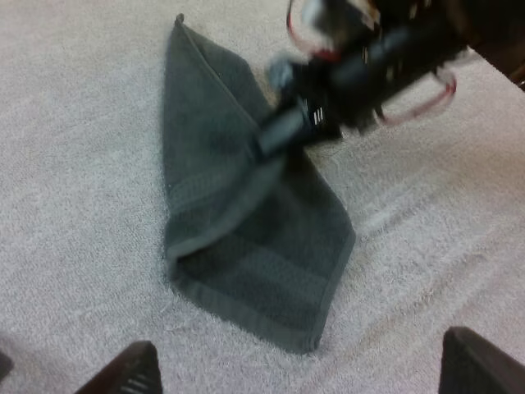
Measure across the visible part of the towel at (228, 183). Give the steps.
Physical size ~ 14.4 cm
Endpoints: (165, 185), (324, 182)
Size in pixels = sqrt((324 - 165)**2 + (185 - 182)**2) = 159 px
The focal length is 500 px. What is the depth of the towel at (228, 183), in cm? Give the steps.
Distance = focal length * physical size / size in pixels = 500 * 14.4 / 159 = 45.3 cm
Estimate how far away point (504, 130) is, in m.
0.552
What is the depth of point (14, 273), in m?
0.370
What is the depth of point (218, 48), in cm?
52.2
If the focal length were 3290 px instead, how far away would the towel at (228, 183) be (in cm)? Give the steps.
Distance = focal length * physical size / size in pixels = 3290 * 14.4 / 159 = 298.0 cm
